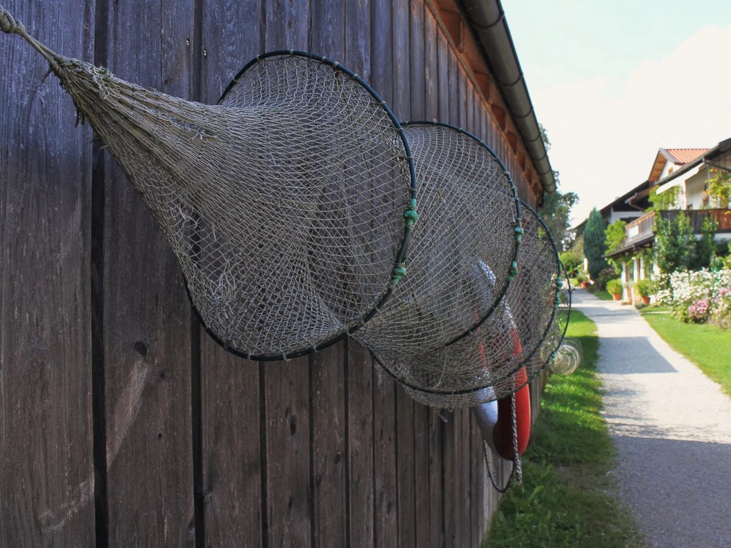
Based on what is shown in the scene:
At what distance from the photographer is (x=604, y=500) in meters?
5.50

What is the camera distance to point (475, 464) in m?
3.76

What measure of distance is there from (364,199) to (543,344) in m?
1.12

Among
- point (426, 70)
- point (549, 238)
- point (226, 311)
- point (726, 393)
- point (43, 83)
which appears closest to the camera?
point (43, 83)

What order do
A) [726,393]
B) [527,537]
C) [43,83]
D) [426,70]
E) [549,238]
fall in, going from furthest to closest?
1. [726,393]
2. [527,537]
3. [426,70]
4. [549,238]
5. [43,83]

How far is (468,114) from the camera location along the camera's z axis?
3.70 meters

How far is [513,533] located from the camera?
463 centimetres

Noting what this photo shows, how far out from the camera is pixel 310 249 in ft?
3.85

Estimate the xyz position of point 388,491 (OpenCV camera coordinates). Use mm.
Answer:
(84, 776, 2206)

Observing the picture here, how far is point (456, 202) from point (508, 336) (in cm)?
63

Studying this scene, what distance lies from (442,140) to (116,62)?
0.96 metres

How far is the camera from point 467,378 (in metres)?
1.95

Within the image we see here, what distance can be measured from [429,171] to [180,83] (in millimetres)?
606

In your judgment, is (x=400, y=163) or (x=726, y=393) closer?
(x=400, y=163)

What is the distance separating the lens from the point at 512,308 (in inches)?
83.0

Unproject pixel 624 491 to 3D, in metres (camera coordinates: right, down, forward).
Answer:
(2.42, 2.03, 5.72)

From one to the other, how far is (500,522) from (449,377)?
10.7 feet

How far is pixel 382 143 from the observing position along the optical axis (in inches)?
45.7

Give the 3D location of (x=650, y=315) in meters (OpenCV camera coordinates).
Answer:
(11.60, 1.70, 24.89)

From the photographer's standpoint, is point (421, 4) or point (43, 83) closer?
point (43, 83)

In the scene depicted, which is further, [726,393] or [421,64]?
[726,393]

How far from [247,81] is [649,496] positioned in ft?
18.7

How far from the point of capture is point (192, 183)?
959mm
